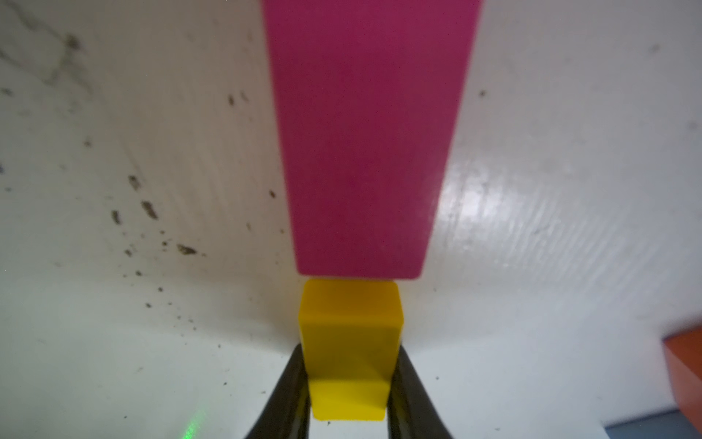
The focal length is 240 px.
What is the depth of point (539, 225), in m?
0.06
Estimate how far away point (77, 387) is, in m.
0.12
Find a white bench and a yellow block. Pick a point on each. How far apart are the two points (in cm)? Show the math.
White bench: at (151, 152), depth ≈ 5.6 cm
Yellow block: at (348, 326), depth ≈ 6.6 cm
Offset in the image plane ≈ 6.2 cm
Depth offset = 6.6 - 5.6 = 1.0 cm
Total distance = √(offset in the image plane² + depth offset²) = √(6.2² + 1.0²) = 6.3 cm
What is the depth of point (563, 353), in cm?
9.2
